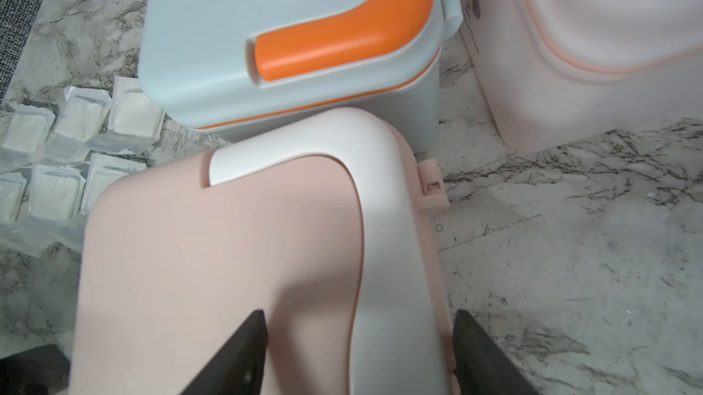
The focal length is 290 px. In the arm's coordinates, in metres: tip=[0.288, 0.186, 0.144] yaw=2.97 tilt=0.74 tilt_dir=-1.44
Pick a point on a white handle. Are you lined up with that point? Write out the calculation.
White handle: pixel (378, 195)
Where the gripper would land if lowered straight down: (362, 332)
Gap right in the picture ≈ 0.008 m
Gap up in the picture ≈ 0.041 m
Picture right, in the arm's axes = (cos(yaw), sin(yaw)) = (cos(2.97), sin(2.97)) = (-0.985, 0.171)
Picture up, in the arm's axes = (-sin(yaw), cos(yaw)) = (-0.171, -0.985)
Move = gap right * picture right + gap up * picture up = 0.008 * (-0.985, 0.171) + 0.041 * (-0.171, -0.985) = (-0.015, -0.039) m
Goal = tip + move = (0.288, 0.186) + (-0.015, -0.039) = (0.273, 0.147) m
Length of the move = sqrt((-0.015)^2 + (-0.039)^2) = 0.042 m
Lined up (within 0.02 m)? 0.042 >= 0.02, so no
